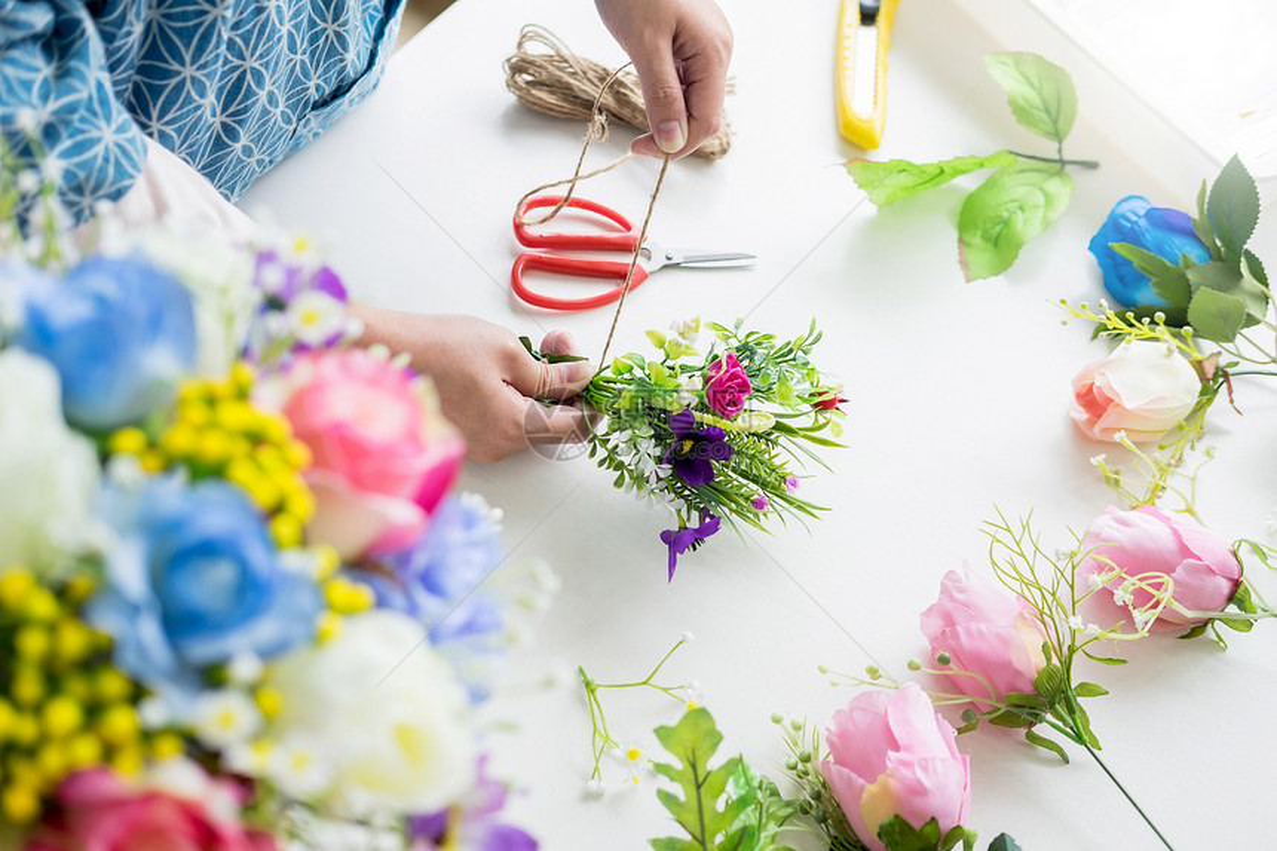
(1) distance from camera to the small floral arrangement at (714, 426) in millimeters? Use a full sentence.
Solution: The depth of the small floral arrangement at (714, 426) is 789 millimetres.
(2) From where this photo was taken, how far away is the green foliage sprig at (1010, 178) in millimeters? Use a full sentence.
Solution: The green foliage sprig at (1010, 178) is at a depth of 970 millimetres.
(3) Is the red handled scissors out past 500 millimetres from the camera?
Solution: Yes.
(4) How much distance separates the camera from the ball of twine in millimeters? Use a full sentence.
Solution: The ball of twine sits 950 millimetres from the camera.
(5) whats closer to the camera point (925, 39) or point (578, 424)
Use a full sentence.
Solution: Comparing how far point (925, 39) and point (578, 424) are from the camera, the nearer is point (578, 424).
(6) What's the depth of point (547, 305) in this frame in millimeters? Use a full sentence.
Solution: The camera sees point (547, 305) at a depth of 899 millimetres.
